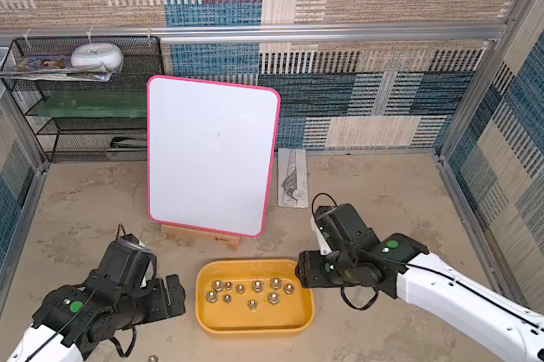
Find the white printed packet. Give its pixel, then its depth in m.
(292, 160), 1.204 m
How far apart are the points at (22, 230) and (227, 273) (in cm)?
58.0
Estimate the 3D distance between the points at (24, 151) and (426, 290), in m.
1.08
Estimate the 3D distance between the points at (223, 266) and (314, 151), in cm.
48.3
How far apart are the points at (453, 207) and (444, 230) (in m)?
0.10
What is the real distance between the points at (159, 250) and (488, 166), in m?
0.86
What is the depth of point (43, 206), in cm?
112.7
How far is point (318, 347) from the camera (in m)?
0.88
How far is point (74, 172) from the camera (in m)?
1.19
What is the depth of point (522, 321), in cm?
46.5
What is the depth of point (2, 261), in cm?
107.0
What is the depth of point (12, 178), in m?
1.13
